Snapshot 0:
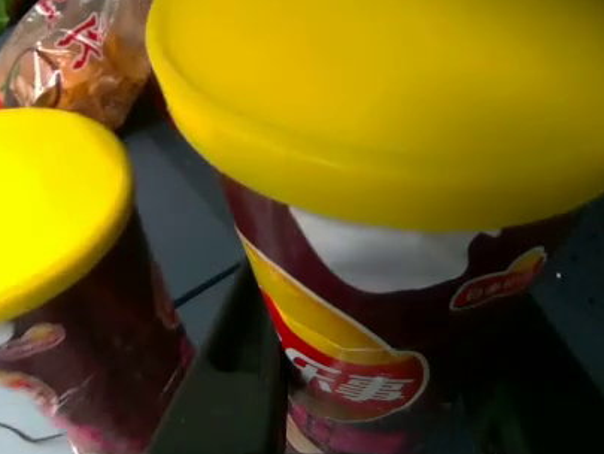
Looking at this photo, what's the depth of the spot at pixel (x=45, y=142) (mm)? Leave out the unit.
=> 127
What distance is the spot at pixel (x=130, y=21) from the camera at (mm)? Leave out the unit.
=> 396
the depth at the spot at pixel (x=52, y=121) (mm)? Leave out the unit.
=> 132
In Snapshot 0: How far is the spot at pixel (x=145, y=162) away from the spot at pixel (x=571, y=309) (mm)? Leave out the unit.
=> 369
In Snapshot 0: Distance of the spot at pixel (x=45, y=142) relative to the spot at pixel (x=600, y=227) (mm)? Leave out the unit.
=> 307
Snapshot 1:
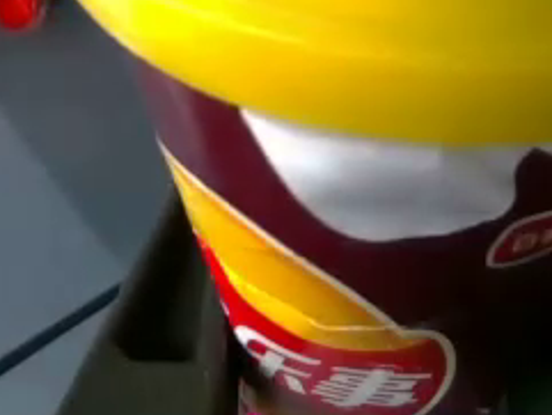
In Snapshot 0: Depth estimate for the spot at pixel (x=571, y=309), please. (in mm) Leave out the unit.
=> 339
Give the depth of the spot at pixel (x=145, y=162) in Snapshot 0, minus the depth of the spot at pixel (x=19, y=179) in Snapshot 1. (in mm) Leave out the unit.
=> 116
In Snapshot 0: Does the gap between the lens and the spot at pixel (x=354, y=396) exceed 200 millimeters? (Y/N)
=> N
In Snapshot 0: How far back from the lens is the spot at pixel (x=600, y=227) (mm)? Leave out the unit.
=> 300
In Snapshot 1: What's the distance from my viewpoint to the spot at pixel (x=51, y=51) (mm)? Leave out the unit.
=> 380
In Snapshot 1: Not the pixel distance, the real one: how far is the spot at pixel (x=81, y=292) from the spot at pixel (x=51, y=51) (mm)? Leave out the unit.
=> 142
